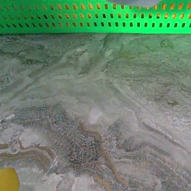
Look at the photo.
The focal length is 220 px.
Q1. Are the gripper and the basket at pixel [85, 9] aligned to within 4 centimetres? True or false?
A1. false

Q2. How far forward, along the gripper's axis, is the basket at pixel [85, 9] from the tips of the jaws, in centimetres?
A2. 15.1 centimetres

